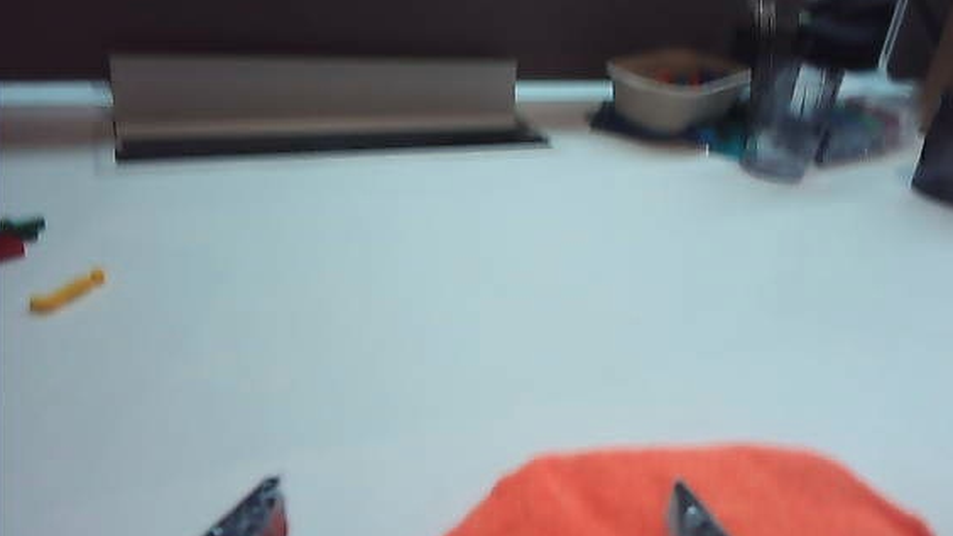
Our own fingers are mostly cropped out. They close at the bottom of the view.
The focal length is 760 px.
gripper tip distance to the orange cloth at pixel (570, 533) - 22.7 cm
